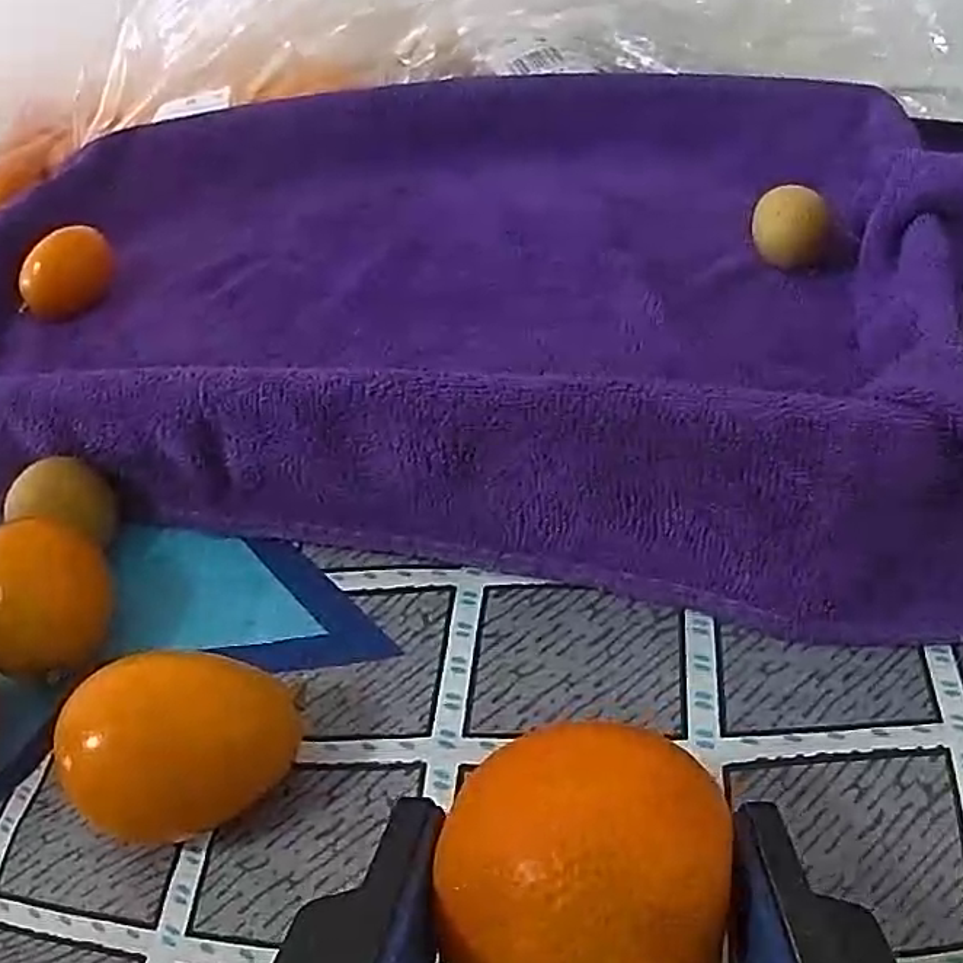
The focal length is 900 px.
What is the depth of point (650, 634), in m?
0.16
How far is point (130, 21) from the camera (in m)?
0.35
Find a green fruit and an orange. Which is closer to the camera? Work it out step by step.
Green fruit: pixel (63, 490), depth ≈ 17.4 cm
Orange: pixel (581, 870), depth ≈ 9.6 cm
Depths: 9.6 < 17.4
Closer to the camera: orange
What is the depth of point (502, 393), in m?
0.15
